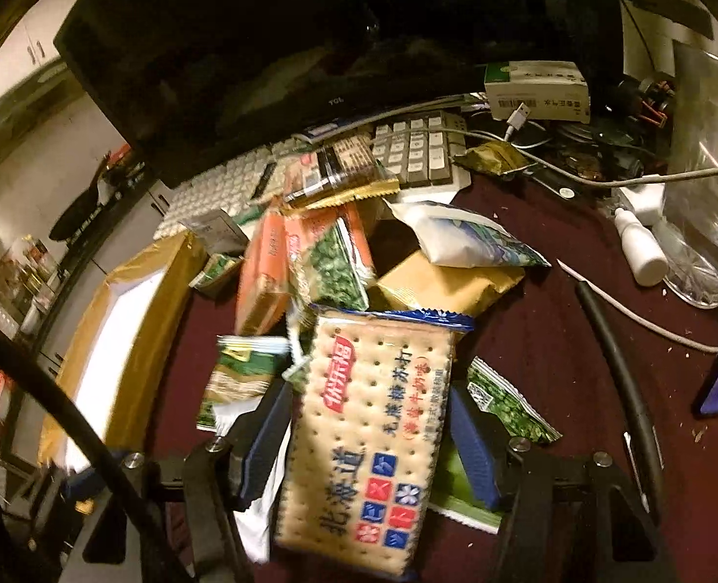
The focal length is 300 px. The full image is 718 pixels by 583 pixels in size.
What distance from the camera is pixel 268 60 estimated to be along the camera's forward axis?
0.263 m

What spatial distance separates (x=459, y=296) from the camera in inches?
5.42

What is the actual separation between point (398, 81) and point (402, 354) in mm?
309

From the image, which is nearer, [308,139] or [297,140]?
[308,139]

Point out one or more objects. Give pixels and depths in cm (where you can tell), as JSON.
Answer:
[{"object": "large cracker pack", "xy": [372, 416], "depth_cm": 10.2}, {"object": "black pen", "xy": [618, 359], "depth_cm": 10.0}, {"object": "small white bottle", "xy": [641, 245]}, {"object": "clear plastic container", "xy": [704, 220]}, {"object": "dark monitor", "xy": [284, 49]}]

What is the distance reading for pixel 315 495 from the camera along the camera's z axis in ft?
0.313

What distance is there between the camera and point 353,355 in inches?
4.39

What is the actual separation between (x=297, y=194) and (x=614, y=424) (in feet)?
0.713

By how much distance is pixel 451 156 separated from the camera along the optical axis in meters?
0.236

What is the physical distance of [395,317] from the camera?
0.379 ft

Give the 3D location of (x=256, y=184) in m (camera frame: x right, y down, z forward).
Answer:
(-0.105, -0.110, 0.283)

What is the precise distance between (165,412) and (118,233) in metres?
1.031

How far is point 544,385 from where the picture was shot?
0.116 meters

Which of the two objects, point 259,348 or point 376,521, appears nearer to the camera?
point 376,521

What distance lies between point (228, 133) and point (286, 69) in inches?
5.05

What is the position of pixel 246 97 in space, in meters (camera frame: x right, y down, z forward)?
(-0.144, -0.248, 0.306)

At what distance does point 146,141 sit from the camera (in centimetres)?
35.5

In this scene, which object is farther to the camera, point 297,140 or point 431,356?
point 297,140
